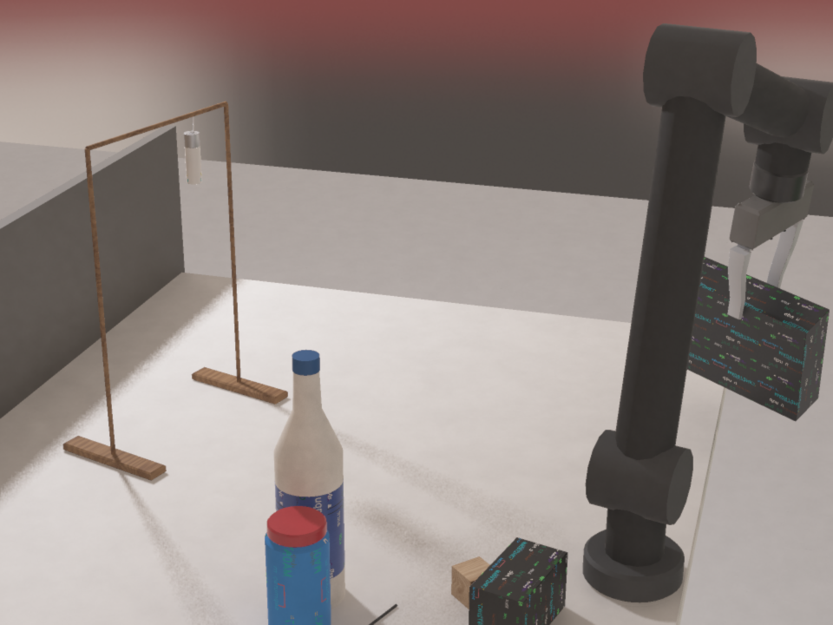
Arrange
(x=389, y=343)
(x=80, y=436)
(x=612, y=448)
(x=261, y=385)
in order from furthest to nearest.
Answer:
(x=389, y=343) > (x=261, y=385) > (x=80, y=436) > (x=612, y=448)

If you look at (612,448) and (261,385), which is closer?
(612,448)

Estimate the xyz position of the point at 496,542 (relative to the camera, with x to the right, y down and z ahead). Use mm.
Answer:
(98, 282, 1731)

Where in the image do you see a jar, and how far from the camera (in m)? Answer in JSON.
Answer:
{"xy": [298, 568], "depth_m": 1.480}

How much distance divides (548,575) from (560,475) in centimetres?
36.0

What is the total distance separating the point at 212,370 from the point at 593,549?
750 millimetres

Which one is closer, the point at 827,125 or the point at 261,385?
the point at 827,125

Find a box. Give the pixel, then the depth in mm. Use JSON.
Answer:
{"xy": [759, 343], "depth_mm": 1909}

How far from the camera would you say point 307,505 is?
5.048 feet

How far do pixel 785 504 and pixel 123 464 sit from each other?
2232 mm

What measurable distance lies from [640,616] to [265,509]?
50.2cm

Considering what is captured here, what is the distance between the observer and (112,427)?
6.215 feet

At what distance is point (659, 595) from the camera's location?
1612 mm

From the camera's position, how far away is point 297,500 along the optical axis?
1.538m

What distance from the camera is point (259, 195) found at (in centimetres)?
600.8

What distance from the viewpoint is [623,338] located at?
7.577 ft

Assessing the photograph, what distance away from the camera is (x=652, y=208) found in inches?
60.66

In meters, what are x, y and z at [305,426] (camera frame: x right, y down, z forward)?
(-0.119, 0.123, 1.521)

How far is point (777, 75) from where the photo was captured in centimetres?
166.3
